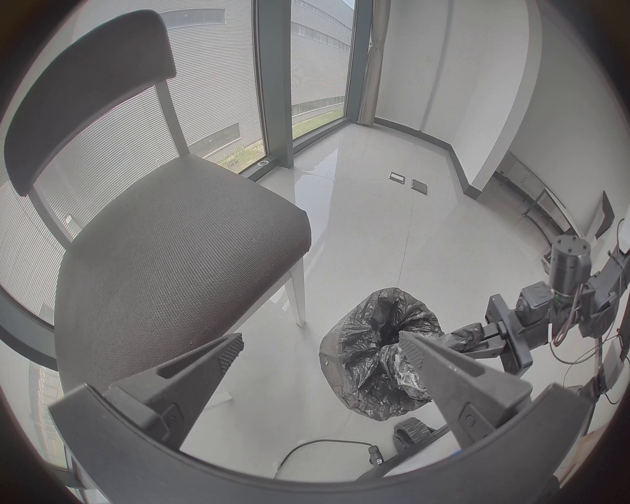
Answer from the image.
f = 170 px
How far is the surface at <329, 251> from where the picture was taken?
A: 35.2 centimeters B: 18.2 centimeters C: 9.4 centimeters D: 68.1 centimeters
D
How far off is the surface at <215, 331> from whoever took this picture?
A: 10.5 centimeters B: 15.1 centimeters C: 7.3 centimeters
A
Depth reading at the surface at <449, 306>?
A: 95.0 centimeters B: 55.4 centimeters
B
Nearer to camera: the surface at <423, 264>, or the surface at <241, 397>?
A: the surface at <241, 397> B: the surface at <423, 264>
A
